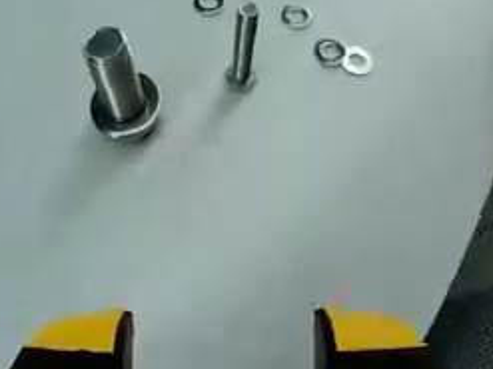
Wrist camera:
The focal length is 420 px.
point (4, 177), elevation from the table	0.0 cm
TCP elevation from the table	7.0 cm
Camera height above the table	20.4 cm
